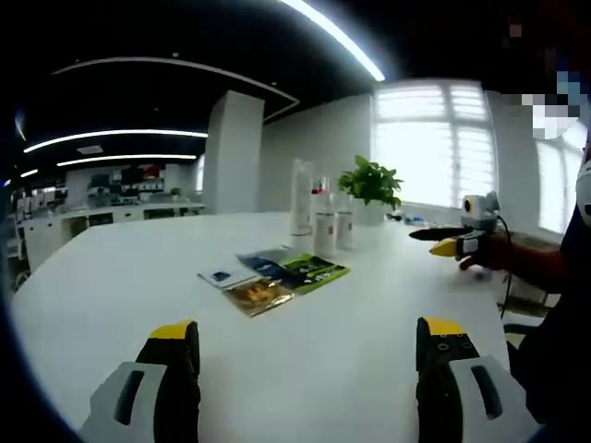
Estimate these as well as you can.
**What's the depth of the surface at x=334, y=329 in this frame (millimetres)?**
155 mm.

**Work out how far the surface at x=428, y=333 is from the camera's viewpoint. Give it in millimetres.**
74 mm.

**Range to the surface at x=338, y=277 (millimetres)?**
272 mm.

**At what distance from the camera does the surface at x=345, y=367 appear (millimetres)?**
110 mm.

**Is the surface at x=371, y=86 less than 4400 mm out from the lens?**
Yes.

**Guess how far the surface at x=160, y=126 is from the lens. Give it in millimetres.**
2963 mm.

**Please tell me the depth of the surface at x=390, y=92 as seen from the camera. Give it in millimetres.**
2033 mm.

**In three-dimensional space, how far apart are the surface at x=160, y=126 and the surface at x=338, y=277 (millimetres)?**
4857 mm.

